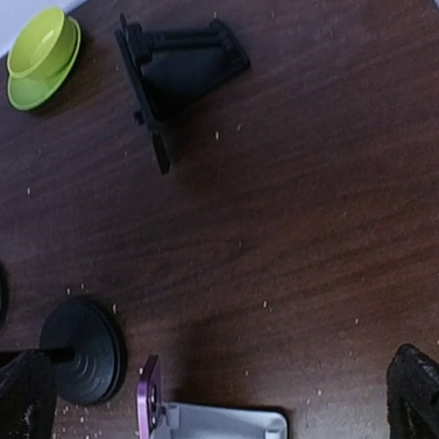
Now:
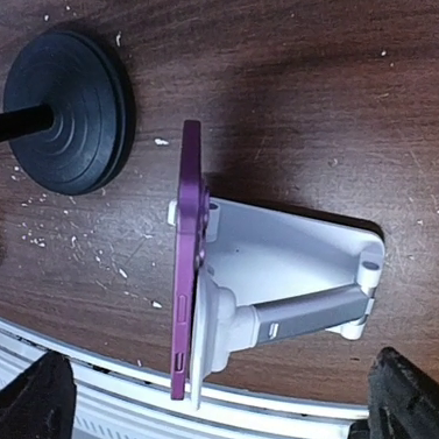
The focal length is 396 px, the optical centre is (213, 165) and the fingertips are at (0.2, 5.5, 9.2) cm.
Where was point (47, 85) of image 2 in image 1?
[69, 334]
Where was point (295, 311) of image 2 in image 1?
out of view
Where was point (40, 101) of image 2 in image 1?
[65, 344]
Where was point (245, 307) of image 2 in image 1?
out of view
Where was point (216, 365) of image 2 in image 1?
out of view
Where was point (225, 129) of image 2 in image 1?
[180, 361]
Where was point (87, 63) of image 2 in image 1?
[95, 322]
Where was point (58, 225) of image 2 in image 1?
[76, 429]
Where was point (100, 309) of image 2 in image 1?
out of view
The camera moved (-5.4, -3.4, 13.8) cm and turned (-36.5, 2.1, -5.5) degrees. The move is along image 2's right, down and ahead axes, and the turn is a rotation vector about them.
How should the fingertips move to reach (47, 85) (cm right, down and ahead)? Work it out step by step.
In image 1: (69, 334)
Lens distortion: too large to triangulate
Depth ≈ 23.2 cm
Right of the camera ≈ -10.5 cm
Down from the camera ≈ -5.1 cm
Offset = (right, down, depth) − fingertips = (-10.5, -5.1, 23.2) − (0.2, 5.5, 9.2) = (-10.7, -10.6, 14.0) cm
Would the fingertips close on that exact spot? no
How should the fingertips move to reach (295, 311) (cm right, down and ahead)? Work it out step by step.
In image 1: out of view, so can't triangulate
Depth ≈ 16.3 cm
Right of the camera ≈ 3.6 cm
Down from the camera ≈ 6.4 cm
Offset = (right, down, depth) − fingertips = (3.6, 6.4, 16.3) − (0.2, 5.5, 9.2) = (3.4, 0.9, 7.1) cm
Would the fingertips close on that exact spot? no
